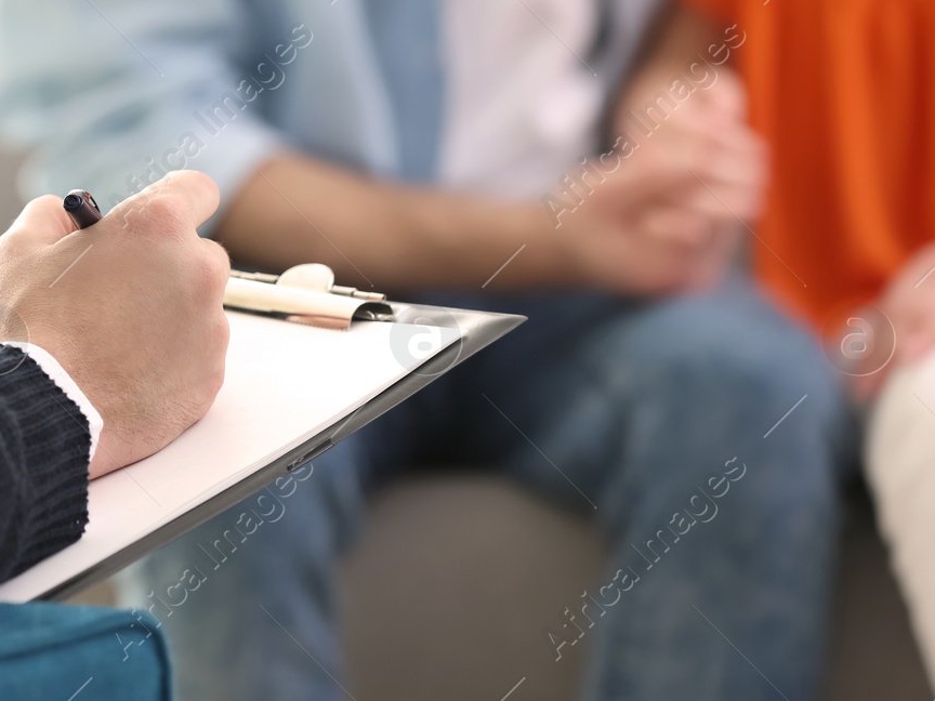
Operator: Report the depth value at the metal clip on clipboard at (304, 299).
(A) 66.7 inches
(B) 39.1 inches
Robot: (B) 39.1 inches
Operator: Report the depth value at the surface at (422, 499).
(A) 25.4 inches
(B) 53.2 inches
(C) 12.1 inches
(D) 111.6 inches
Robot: (B) 53.2 inches
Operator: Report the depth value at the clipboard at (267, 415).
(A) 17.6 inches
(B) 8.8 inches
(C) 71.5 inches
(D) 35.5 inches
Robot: (D) 35.5 inches
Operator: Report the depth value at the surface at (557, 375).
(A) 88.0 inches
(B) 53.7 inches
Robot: (B) 53.7 inches
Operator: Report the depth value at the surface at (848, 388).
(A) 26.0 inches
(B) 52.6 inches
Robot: (B) 52.6 inches
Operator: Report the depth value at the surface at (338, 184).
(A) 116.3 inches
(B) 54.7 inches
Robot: (B) 54.7 inches
